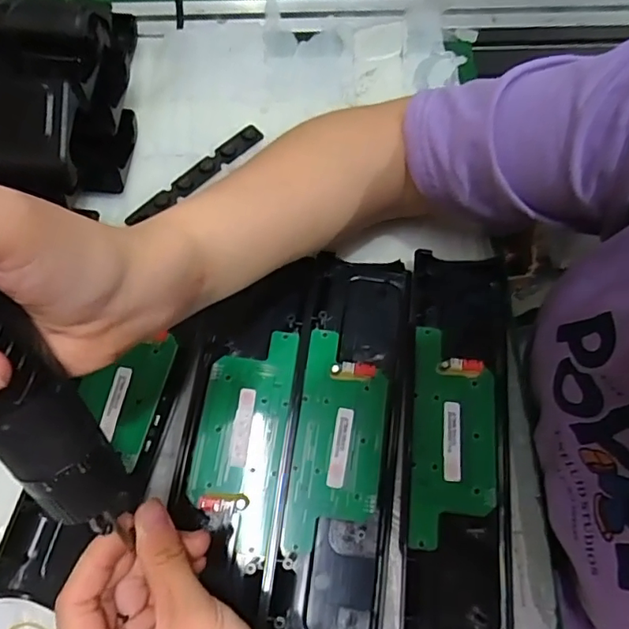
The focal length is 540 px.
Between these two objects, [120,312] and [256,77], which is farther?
[256,77]

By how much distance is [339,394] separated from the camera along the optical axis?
355 millimetres

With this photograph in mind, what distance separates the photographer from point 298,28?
47.7 centimetres

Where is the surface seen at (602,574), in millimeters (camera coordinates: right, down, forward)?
(148, 134, 280)

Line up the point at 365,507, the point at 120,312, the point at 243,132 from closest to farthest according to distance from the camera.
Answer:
the point at 120,312, the point at 365,507, the point at 243,132

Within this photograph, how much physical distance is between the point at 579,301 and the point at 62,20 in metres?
0.376

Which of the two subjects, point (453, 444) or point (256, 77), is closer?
point (453, 444)

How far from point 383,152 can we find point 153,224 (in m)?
0.157

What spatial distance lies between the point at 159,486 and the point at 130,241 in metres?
0.200

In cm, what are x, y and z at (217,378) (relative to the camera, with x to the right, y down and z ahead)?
(-6.4, 4.2, 35.7)

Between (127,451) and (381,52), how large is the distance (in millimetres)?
372

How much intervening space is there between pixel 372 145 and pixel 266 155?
6.6cm

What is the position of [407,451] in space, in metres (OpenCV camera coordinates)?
(0.058, 0.086, 0.339)

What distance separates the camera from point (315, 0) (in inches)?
19.10

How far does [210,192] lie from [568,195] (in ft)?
0.607

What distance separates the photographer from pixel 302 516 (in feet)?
1.078

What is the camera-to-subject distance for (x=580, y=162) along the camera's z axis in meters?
0.267

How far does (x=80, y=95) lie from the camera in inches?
14.58

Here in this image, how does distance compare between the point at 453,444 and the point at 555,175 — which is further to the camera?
the point at 453,444

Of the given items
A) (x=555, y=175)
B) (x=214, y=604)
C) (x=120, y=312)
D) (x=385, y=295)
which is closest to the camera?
(x=120, y=312)

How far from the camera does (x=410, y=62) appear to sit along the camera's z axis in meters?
0.455

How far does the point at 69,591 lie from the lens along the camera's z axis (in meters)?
0.240

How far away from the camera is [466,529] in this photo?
33.1cm
